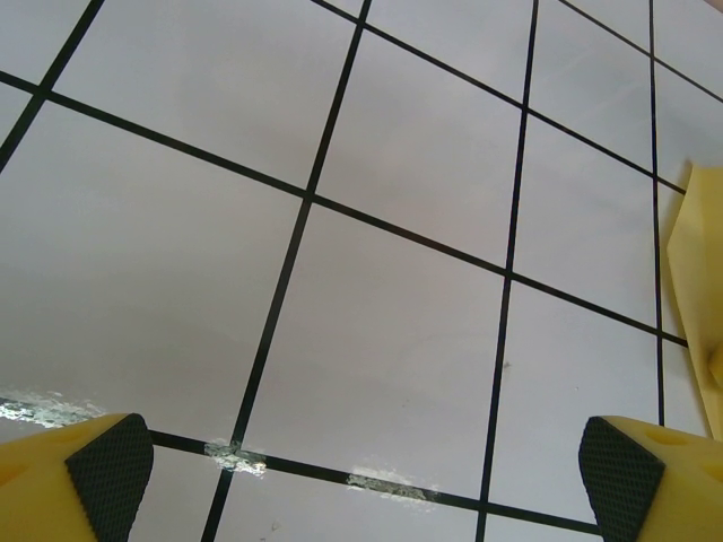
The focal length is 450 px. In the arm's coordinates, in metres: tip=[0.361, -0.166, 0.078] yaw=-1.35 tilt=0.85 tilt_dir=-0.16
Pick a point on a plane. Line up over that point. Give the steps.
Plane: at (695, 271)
Going straight down, the gripper lands at: (285, 428)
Gap right in the picture: about 0.238 m
Gap up in the picture: about 0.085 m
Picture right, in the arm's axes = (cos(yaw), sin(yaw)) = (cos(-1.35), sin(-1.35)) = (0.219, -0.976)
Picture up, in the arm's axes = (-sin(yaw), cos(yaw)) = (0.976, 0.219)
Move = gap right * picture right + gap up * picture up = 0.238 * (0.219, -0.976) + 0.085 * (0.976, 0.219) = (0.135, -0.214) m
Goal = tip + move = (0.361, -0.166) + (0.135, -0.214) = (0.496, -0.380) m
Length of the move = sqrt(0.135^2 + (-0.214)^2) = 0.253 m
Lined up before moving (within 0.02 m)? 0.253 >= 0.02, so no
